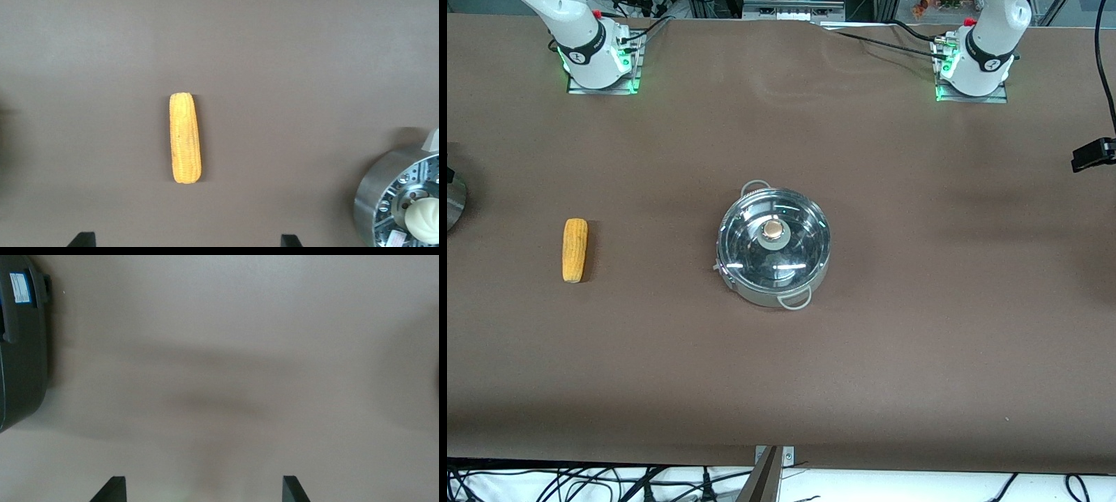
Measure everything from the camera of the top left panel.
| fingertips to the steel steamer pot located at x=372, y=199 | 435 millimeters. |
